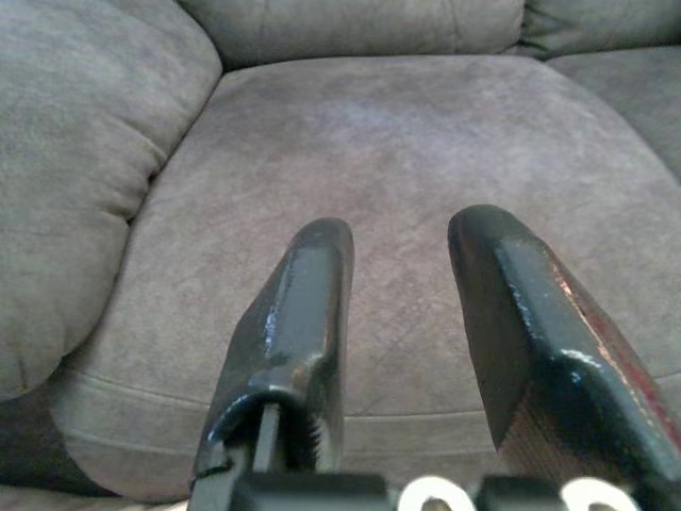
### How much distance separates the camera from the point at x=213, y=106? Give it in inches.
19.1in

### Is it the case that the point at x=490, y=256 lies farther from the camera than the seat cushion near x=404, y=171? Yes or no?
no

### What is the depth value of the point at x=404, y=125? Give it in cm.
40.9cm

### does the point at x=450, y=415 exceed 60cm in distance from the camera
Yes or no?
no

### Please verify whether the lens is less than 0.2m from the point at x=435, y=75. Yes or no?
no

